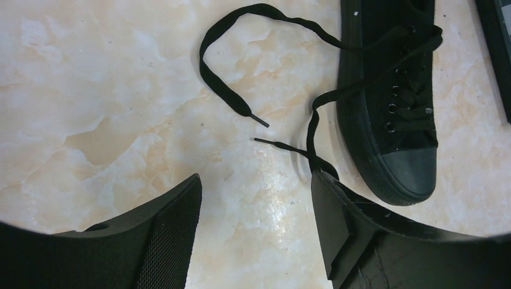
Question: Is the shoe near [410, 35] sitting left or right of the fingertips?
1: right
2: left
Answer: 1

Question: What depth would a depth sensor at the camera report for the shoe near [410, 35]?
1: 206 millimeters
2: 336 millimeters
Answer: 1

